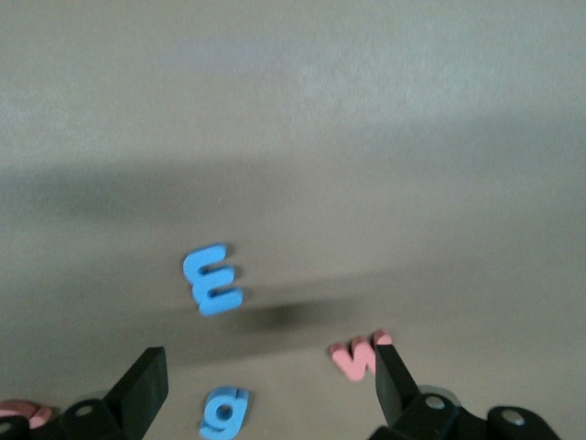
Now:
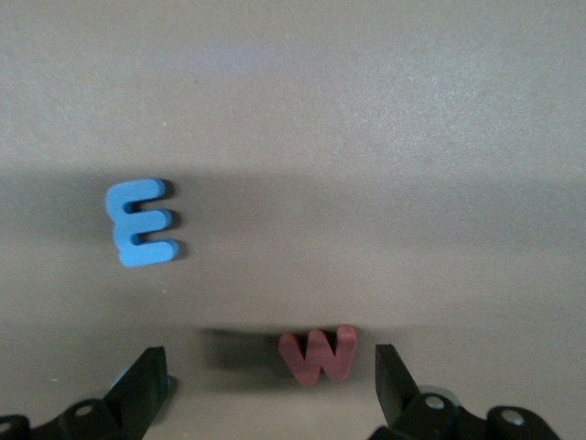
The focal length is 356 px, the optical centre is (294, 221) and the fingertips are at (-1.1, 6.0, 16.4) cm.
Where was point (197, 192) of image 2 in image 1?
[251, 246]
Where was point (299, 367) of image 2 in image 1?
[350, 367]
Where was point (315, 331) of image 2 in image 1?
[356, 338]
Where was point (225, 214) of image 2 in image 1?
[277, 260]
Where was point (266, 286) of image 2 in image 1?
[316, 310]
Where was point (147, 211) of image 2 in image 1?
[217, 270]
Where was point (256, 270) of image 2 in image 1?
[306, 299]
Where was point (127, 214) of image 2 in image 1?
[202, 276]
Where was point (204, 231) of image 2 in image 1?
[261, 274]
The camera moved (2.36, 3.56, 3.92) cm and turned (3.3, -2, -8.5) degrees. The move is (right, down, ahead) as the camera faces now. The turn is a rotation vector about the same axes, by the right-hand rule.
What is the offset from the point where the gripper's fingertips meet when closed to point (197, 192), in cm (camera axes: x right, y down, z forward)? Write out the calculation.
Same point in image 1: (251, 246)
Lens distortion: small
With the camera's turn undone = (251, 246) rotated by (-3.3, 2, 8.5) degrees = (259, 261)
Disparity in y = 261 - 192 = 69 px
Pixels from centre = 261 - 221 = 40 px
Depth = (focal length * move down - pixels from centre * move ahead) / disparity = (356 * 3.56 - 40 * 3.92) / 69 = (1267.36 - 156.8) / 69 = 1110.56 / 69 = 16.1 cm
Right of the camera = (x - centre x) * depth / focal length = (197 - 294) * 16.1 / 356 = -4.4 cm
Down from the camera = (y - centre y) * depth / focal length = (192 - 221) * 16.1 / 356 = -1.3 cm
From the fingertips = (right, down, depth) - fingertips = (-4.4, -1.3, 16.1) - (-1.1, 6.0, 16.4) = (-3.3, -7.3, -0.3) cm
Between the fingers? no
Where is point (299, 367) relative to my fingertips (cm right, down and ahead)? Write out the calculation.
Same point in image 1: (350, 367)
Lens distortion: small
With the camera's turn undone = (350, 367) rotated by (-3.3, 2, 8.5) degrees = (340, 400)
Disparity in x = 340 - 299 = 41 px
Pixels from centre = 340 - 294 = 46 px
Depth = (focal length * move right - pixels from centre * move ahead) / disparity = (356 * 2.36 - 46 * 3.92) / 41 = (840.16 - 180.32) / 41 = 659.84 / 41 = 16.1 cm
Right of the camera = (x - centre x) * depth / focal length = (299 - 294) * 16.1 / 356 = 0.2 cm
Down from the camera = (y - centre y) * depth / focal length = (367 - 221) * 16.1 / 356 = 6.6 cm
From the fingertips = (right, down, depth) - fingertips = (0.2, 6.6, 16.1) - (-1.1, 6.0, 16.4) = (1.3, 0.6, -0.3) cm
Between the fingers? yes
